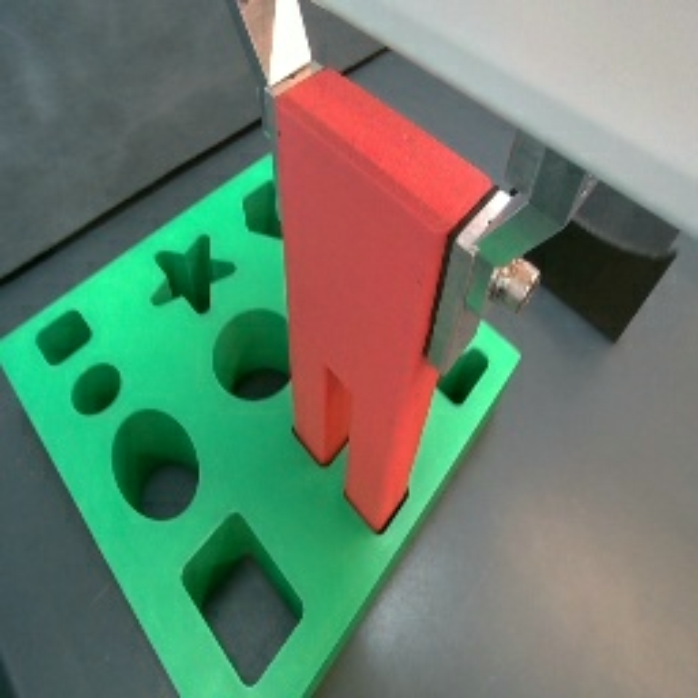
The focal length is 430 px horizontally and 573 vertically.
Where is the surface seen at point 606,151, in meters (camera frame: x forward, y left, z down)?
(0.063, -0.040, -0.022)

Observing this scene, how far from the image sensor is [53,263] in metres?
0.353

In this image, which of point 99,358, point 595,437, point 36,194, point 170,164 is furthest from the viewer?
point 170,164

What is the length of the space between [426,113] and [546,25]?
472mm

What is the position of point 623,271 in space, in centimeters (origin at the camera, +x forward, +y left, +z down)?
(32.2, -21.5, -4.6)

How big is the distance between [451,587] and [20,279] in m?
0.369

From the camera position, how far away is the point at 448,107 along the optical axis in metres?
0.506

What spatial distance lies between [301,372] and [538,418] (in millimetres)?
203

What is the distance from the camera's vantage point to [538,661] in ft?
0.782

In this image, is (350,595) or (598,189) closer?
(350,595)

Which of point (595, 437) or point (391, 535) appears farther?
point (595, 437)

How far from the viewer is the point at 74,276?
0.348m

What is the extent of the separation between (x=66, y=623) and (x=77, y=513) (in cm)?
4.8

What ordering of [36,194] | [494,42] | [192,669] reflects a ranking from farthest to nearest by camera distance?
[36,194] → [192,669] → [494,42]

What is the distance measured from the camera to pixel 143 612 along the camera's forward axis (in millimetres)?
192

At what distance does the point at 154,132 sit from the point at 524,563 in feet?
1.333

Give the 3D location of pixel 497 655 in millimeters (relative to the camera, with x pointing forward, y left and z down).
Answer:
(238, -88, 128)

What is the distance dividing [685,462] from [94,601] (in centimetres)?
39.3

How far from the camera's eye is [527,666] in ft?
0.777

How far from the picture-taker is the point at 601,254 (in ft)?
1.078

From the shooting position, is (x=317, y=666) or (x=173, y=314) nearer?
(x=317, y=666)

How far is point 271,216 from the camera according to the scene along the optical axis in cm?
36.7

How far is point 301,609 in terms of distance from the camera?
0.681 ft
